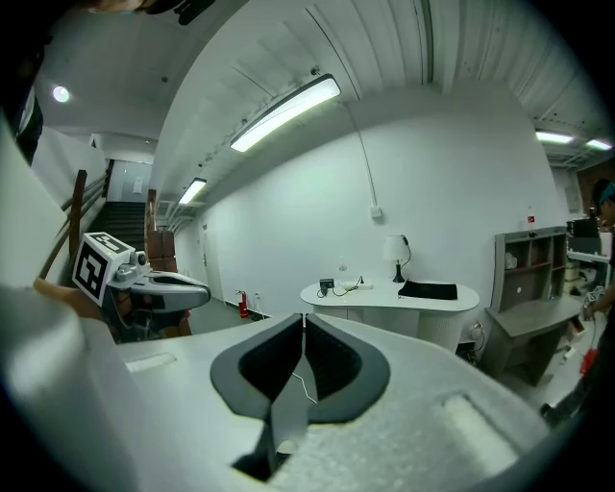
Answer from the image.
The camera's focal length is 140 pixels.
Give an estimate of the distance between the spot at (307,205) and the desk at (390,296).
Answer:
Approx. 1.2 m
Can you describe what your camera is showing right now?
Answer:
It's a wide fisheye view past my dark gripper fingers into a white-walled room with a table and lamp against the wall, a desk with shelves and a person at the right, and stairs and a marker-covered gripper at the left.
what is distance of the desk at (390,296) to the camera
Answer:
Approx. 0.8 m
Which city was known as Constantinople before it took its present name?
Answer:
Istanbul, in Turkey, was formerly known as Constantinople.
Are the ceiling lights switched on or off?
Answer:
The ceiling lights are switched on.
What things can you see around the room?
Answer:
I can see a white table, a lamp, a red fire extinguisher, a grey desk with shelves, a staircase, ceiling lights and another hand-held gripper with black-and-white markers.
